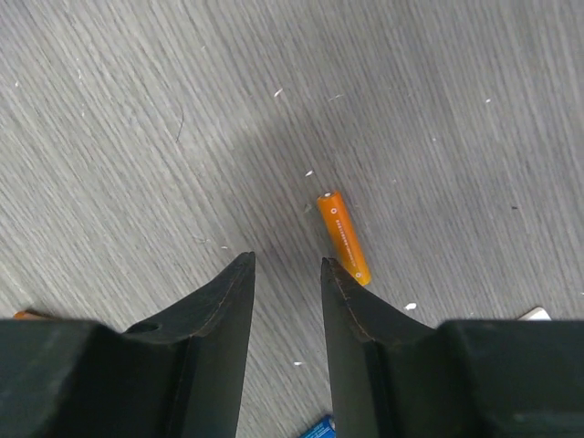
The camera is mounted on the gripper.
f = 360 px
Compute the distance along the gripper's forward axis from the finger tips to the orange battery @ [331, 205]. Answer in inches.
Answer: around 0.7 inches
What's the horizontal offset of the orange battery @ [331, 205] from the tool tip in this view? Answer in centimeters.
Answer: 1.9 centimeters to the right
